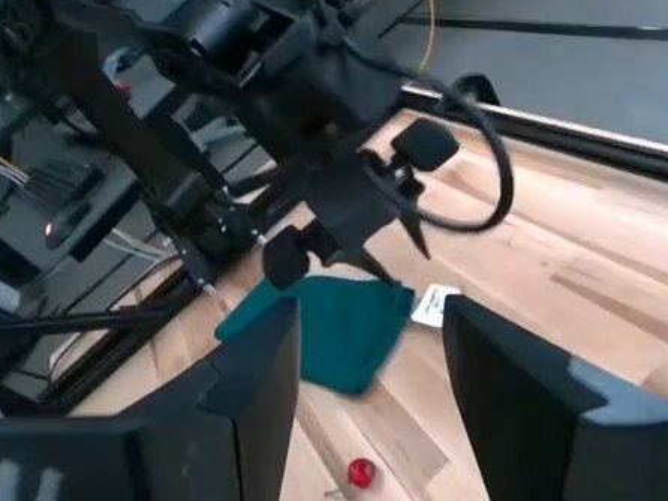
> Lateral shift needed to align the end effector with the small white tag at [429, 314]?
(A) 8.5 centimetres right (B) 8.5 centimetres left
(A) 8.5 centimetres right
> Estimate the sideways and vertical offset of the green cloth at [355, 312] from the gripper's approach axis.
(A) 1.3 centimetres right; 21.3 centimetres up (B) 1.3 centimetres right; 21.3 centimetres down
(B) 1.3 centimetres right; 21.3 centimetres down
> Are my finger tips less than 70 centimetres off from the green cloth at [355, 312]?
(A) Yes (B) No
(A) Yes
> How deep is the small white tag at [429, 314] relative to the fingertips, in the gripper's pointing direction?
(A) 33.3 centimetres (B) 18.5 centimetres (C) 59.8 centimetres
(A) 33.3 centimetres
